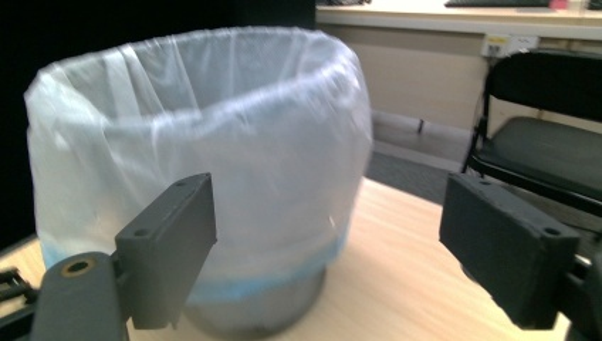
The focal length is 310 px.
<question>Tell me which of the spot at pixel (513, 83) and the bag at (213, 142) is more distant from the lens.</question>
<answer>The spot at pixel (513, 83)</answer>
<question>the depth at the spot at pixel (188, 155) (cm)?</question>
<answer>Around 16 centimetres</answer>
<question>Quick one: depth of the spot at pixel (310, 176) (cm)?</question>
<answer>Around 20 centimetres</answer>
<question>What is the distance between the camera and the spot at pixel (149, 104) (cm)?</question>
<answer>Around 32 centimetres</answer>
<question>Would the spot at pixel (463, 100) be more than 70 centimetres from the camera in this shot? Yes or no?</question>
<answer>Yes</answer>
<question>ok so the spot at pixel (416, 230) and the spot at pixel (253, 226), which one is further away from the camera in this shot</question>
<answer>The spot at pixel (416, 230)</answer>
